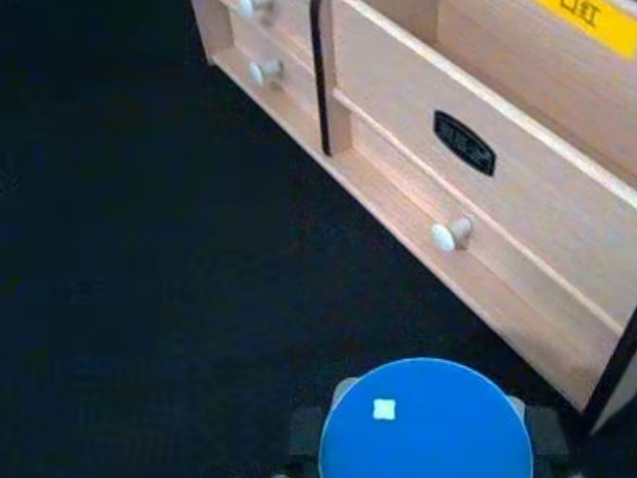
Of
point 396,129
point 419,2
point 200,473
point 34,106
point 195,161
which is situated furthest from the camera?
point 34,106

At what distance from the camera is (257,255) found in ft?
0.94

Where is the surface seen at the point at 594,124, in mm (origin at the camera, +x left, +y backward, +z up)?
(-104, -239, 43)

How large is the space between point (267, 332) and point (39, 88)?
0.21m

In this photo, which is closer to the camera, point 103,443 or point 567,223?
point 567,223

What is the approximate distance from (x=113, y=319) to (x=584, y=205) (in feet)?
0.61

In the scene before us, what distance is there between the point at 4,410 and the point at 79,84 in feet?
0.63

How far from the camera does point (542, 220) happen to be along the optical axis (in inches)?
7.98

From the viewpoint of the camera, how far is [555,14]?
0.752ft

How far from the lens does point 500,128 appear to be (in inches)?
7.85

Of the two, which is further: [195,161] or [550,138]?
[195,161]

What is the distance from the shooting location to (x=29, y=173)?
331 mm

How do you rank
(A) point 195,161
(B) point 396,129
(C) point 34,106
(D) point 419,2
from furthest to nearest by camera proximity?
(C) point 34,106 → (A) point 195,161 → (D) point 419,2 → (B) point 396,129

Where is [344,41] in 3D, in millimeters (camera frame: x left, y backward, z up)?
(-10, -256, 77)

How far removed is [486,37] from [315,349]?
14.5cm

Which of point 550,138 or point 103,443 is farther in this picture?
point 103,443

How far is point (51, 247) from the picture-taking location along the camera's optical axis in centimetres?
30.0

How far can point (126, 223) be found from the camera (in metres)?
0.30

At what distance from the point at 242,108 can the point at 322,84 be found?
85 millimetres

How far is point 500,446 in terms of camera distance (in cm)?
14.4

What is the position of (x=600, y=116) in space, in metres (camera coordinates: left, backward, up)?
(-0.105, -0.234, 0.046)

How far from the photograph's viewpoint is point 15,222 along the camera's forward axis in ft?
1.02

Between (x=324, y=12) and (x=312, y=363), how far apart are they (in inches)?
5.25
